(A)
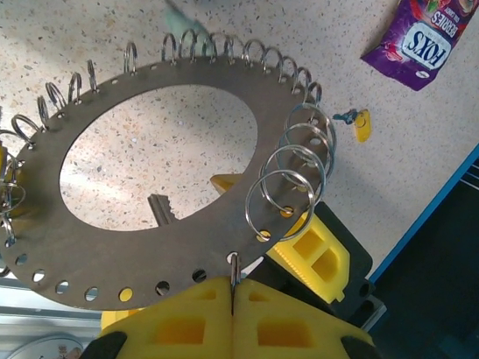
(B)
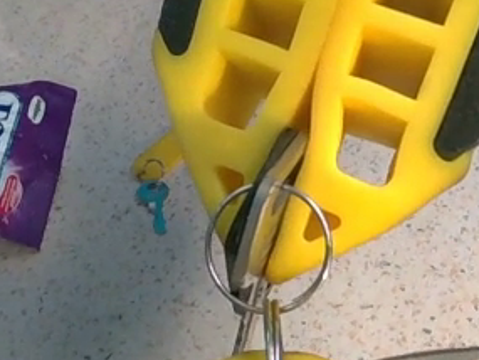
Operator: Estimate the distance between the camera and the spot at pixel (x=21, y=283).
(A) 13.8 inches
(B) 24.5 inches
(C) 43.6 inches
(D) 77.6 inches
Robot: (A) 13.8 inches
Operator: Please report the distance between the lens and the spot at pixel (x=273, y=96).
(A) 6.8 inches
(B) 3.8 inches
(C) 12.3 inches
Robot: (B) 3.8 inches
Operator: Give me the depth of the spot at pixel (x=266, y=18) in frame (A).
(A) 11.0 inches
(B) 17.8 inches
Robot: (A) 11.0 inches
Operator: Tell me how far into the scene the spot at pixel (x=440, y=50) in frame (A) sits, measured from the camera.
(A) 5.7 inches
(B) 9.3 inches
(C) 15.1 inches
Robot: (C) 15.1 inches
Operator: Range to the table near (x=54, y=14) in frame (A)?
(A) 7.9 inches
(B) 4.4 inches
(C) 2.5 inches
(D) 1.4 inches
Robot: (A) 7.9 inches
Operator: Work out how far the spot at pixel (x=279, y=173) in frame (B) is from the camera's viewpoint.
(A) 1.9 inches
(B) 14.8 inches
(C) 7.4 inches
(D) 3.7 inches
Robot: (D) 3.7 inches
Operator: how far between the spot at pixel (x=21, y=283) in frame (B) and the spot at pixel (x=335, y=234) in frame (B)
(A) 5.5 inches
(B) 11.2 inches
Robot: (B) 11.2 inches
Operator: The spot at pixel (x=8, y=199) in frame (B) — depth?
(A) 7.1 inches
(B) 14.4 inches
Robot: (B) 14.4 inches
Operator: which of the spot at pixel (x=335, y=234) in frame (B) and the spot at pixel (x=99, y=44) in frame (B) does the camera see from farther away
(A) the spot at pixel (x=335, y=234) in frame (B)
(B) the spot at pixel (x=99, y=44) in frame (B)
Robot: (B) the spot at pixel (x=99, y=44) in frame (B)
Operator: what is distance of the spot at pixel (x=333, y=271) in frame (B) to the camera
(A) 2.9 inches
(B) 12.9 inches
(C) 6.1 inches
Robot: (B) 12.9 inches
